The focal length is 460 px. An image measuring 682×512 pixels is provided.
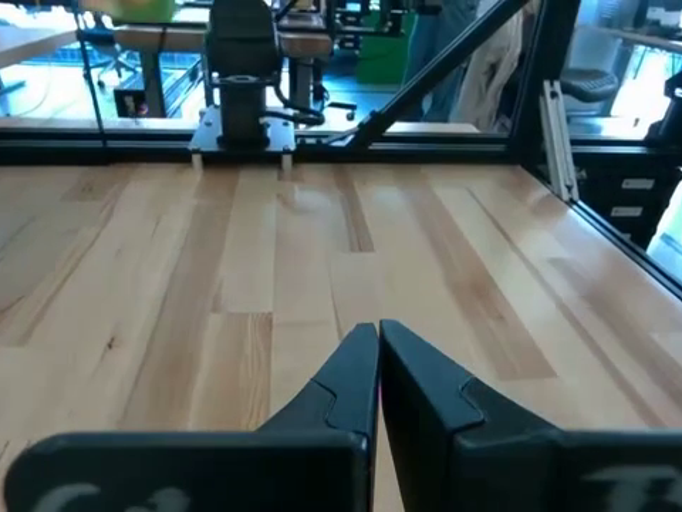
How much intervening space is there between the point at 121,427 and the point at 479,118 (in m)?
2.06

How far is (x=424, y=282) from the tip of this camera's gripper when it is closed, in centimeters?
26.3

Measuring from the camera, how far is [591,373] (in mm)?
289

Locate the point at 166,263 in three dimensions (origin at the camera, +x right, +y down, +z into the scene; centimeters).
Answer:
(-14.1, 0.6, 36.9)

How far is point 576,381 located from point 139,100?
2286 millimetres

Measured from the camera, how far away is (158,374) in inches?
10.54

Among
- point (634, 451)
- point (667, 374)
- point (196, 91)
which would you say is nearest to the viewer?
point (634, 451)

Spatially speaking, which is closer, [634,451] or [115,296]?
[634,451]

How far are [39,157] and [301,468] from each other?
2.017 feet

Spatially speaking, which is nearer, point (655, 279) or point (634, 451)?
point (634, 451)

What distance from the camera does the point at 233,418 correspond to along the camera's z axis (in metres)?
0.24

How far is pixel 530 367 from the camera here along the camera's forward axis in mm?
291

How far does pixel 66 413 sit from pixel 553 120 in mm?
549

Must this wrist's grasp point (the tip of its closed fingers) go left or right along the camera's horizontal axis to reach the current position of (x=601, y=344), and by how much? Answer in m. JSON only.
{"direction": "right", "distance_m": 0.168}

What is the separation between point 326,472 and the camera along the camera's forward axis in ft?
0.12

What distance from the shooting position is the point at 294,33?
163.5 cm

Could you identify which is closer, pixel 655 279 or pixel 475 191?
pixel 655 279

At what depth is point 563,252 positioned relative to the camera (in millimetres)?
419

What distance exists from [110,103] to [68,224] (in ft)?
7.70

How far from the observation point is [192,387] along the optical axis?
0.26m

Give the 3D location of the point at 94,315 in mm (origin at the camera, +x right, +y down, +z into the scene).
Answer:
(-169, 40, 310)

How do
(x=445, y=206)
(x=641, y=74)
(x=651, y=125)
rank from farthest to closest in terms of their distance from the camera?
(x=641, y=74) → (x=651, y=125) → (x=445, y=206)

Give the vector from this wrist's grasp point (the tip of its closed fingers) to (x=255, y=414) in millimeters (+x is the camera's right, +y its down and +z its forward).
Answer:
(-55, 66, 138)

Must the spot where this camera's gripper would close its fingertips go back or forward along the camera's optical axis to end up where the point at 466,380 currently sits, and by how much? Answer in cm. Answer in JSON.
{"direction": "back", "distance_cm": 3.6}

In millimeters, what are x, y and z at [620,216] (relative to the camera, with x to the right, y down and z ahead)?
(389, -54, 646)

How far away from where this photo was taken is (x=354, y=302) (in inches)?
13.37

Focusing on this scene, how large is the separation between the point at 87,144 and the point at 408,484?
0.58 metres
